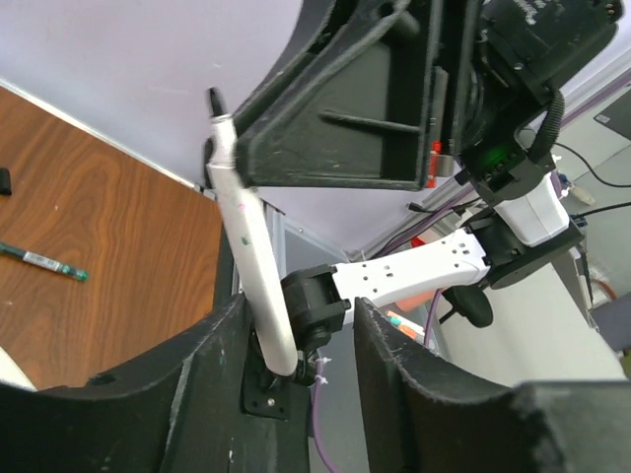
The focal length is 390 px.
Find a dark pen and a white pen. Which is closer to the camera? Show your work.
Dark pen: pixel (44, 261), depth ≈ 38.3 cm
White pen: pixel (248, 251), depth ≈ 12.4 cm
Compare the depths: 12.4 < 38.3
Answer: white pen
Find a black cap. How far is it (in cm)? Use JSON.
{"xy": [5, 180], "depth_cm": 40.2}
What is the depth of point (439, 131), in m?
0.16
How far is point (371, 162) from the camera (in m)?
0.14
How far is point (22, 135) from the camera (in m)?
0.46
